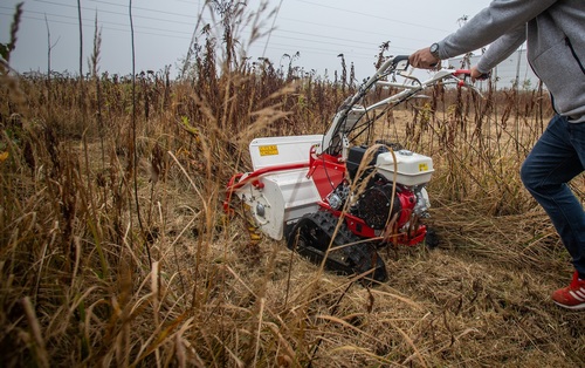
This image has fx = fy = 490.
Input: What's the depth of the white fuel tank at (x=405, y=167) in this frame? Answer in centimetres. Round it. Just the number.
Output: 226
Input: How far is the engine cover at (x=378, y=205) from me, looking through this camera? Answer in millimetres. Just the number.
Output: 2344
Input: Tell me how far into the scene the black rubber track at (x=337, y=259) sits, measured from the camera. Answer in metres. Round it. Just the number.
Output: 2.39
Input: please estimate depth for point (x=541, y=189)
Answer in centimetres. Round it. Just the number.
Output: 213
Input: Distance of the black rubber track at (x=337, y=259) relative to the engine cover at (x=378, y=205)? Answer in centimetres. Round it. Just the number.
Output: 33
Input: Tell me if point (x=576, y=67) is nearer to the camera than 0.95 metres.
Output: no
